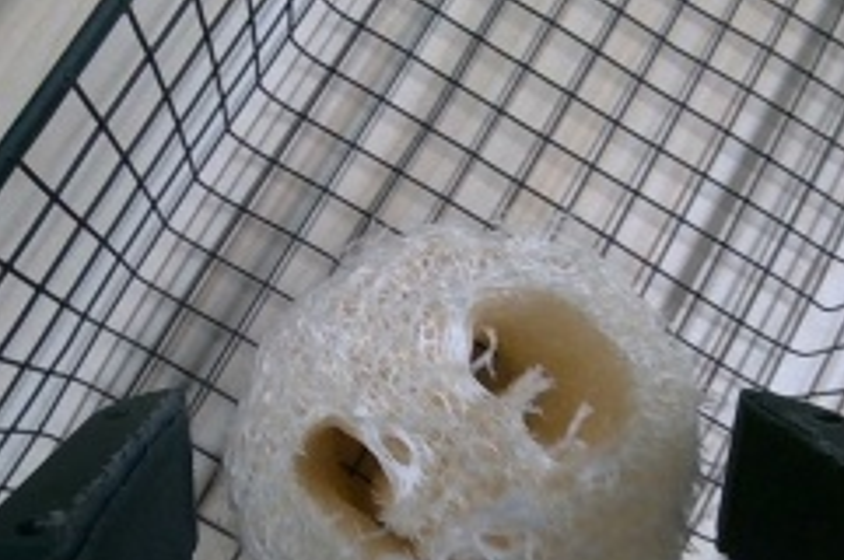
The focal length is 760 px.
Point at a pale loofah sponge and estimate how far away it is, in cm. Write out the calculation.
Pixel: (460, 460)
Endpoints: (256, 361), (676, 553)
Size in pixels = √((676 - 256)² + (553 - 361)²) = 462 px
True size ≈ 6.0 cm
Depth = focal length × true size / size in pixels = 760 × 6.0 / 462 = 9.9 cm
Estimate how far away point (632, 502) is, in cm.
9.5
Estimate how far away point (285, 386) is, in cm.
9.8
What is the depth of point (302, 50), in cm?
17.4
